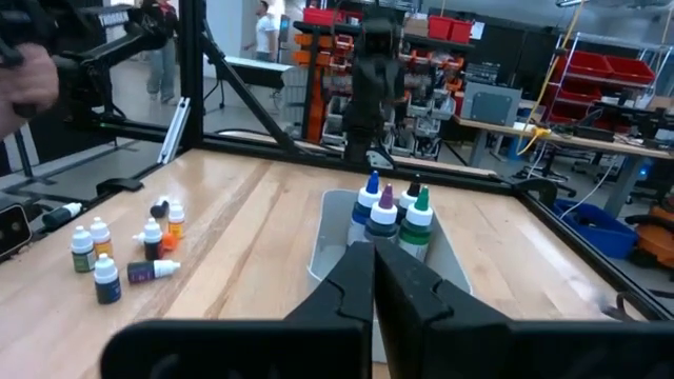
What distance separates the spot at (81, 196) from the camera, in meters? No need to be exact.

2.09m

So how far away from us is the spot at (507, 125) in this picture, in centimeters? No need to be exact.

216cm

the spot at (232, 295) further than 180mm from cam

yes

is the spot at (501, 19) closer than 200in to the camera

yes

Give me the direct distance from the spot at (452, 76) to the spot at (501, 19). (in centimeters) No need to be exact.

261cm

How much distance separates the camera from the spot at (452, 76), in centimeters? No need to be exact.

212cm

